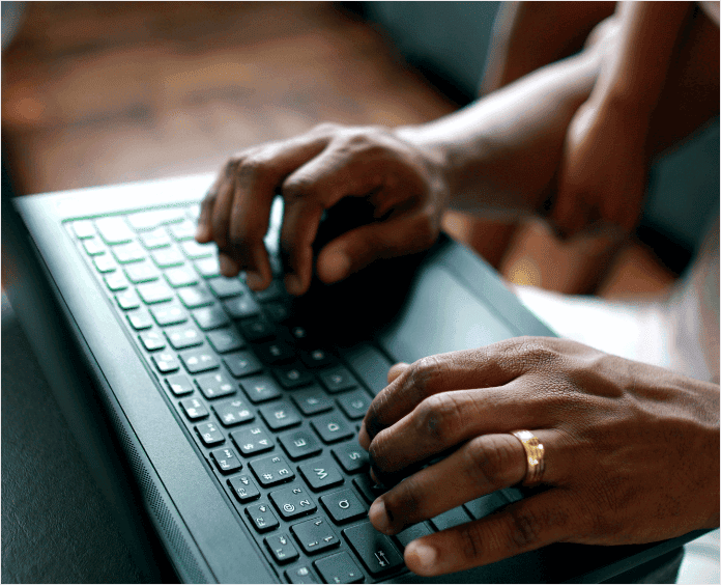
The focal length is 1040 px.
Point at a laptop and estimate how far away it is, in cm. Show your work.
Pixel: (251, 387)
Opposite edges: (7, 257), (618, 574)
Apparent span = sqrt((618 - 7)**2 + (574 - 257)**2) = 688 px
True span ~ 30.2 cm
Distance from the camera = focal length * true span / apparent span = 1040 * 30.2 / 688 = 45.7 cm
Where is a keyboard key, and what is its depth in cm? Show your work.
Pixel: (373, 548)
Opposite edges: (346, 528), (396, 567)
Apparent span = sqrt((396 - 346)**2 + (567 - 528)**2) = 63 px
True span ~ 2.5 cm
Distance from the camera = focal length * true span / apparent span = 1040 * 2.5 / 63 = 41.3 cm
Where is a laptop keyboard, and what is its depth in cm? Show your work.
Pixel: (257, 397)
Opposite edges: (117, 217), (394, 575)
Apparent span = sqrt((394 - 117)**2 + (575 - 217)**2) = 453 px
True span ~ 20.0 cm
Distance from the camera = focal length * true span / apparent span = 1040 * 20.0 / 453 = 45.9 cm
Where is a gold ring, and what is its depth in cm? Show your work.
Pixel: (531, 457)
Opposite edges: (527, 430), (537, 484)
Apparent span = sqrt((537 - 527)**2 + (484 - 430)**2) = 55 px
True span ~ 2.2 cm
Distance from the camera = focal length * true span / apparent span = 1040 * 2.2 / 55 = 41.6 cm
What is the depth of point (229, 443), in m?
0.431
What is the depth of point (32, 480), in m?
0.437
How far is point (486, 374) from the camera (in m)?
0.437
